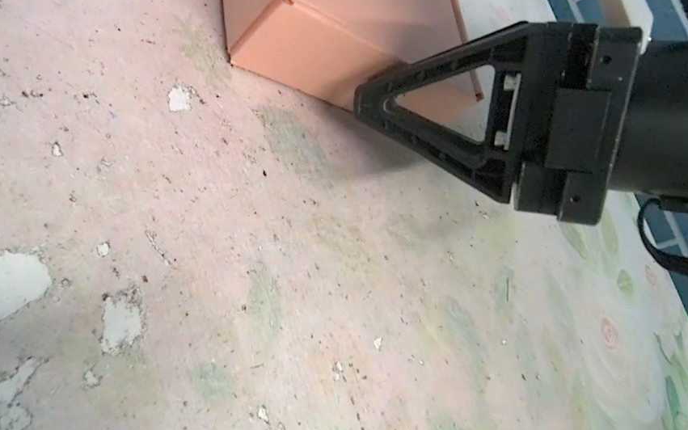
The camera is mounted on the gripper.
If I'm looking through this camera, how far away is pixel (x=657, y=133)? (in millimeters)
228mm
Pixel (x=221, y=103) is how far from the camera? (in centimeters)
24.0cm
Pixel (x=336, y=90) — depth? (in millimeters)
288mm
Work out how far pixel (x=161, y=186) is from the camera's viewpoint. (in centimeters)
20.2cm
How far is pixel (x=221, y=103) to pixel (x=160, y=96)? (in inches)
1.2in
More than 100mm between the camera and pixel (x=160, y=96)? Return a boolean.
true
